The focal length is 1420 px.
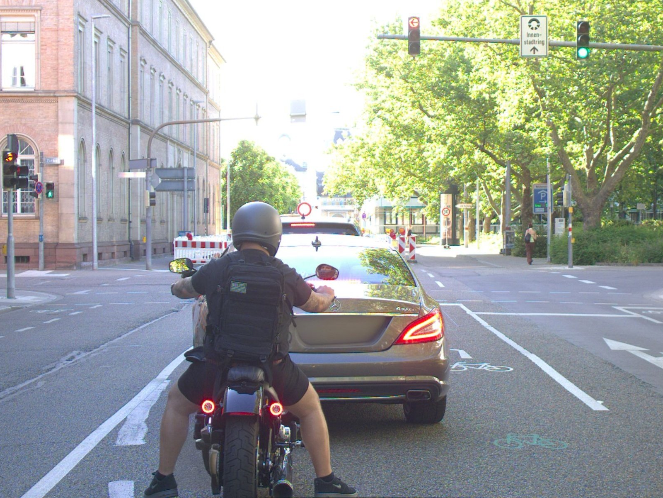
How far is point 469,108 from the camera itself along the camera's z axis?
70.3 m

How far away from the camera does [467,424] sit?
10873mm

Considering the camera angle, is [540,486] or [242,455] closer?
[242,455]

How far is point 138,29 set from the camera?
59.6 m

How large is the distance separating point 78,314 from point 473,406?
14.5m

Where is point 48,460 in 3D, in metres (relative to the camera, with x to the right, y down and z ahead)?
(-1.87, 1.39, 9.40)

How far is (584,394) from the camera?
13.0m

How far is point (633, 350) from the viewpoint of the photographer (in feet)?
58.2

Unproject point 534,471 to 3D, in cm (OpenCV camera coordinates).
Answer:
(126, 137, 883)

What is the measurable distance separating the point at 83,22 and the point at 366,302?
40326mm

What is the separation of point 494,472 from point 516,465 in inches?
12.7

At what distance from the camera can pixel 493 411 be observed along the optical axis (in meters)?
11.6

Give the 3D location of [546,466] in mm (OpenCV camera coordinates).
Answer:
(1390, 1396, 9170)

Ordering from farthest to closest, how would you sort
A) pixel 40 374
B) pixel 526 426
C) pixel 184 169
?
pixel 184 169, pixel 40 374, pixel 526 426

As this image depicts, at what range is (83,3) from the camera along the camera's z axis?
159ft

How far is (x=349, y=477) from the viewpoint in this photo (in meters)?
8.59

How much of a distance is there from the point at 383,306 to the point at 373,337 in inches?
8.9

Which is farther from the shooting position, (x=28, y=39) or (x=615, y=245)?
(x=615, y=245)

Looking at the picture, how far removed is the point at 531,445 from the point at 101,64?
143 ft

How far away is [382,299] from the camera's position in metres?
9.89

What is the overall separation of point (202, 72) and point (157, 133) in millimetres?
17695

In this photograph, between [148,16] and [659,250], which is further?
[148,16]

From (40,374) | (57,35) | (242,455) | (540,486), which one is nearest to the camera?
(242,455)
